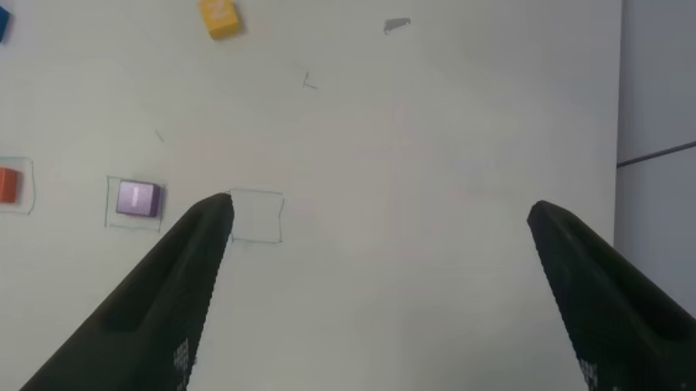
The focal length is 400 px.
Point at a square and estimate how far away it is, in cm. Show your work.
Location: (257, 204)
Edge pixels: (253, 242), (257, 190)
Size in the image = √((257 - 253)² + (242 - 190)²) = 52 px
Physical size ≈ 4.9 cm
Depth = focal length · physical size / size in the image = 400 · 4.9 / 52 = 37.7 cm
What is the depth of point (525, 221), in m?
0.399
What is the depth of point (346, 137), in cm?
38.7
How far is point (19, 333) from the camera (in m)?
0.352
